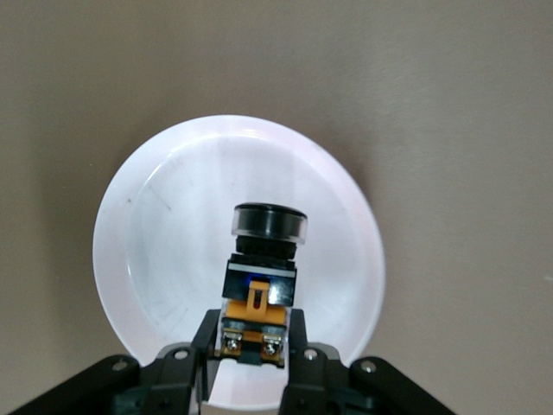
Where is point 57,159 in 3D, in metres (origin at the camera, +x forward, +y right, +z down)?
(0.233, -0.156, -0.035)

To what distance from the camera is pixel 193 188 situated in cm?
21.1

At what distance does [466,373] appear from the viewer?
205 mm

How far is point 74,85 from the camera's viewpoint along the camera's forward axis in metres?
0.223

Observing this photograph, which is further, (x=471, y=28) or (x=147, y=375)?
(x=471, y=28)

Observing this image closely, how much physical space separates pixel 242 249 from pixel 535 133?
17.2 cm

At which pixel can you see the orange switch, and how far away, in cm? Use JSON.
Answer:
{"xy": [259, 285], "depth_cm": 13.3}

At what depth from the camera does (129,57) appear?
0.704ft

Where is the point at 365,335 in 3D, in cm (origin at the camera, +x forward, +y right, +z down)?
(19.4, 5.1, 7.4)

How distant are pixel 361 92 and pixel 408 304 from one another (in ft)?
0.431

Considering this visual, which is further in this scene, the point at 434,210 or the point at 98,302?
the point at 98,302

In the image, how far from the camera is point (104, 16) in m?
0.214

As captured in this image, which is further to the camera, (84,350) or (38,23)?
(84,350)

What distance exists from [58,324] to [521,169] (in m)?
0.328

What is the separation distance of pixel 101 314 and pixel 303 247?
160 mm

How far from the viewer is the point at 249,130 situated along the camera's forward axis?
19.5cm

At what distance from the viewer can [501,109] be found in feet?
0.600

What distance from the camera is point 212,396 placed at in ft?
0.702
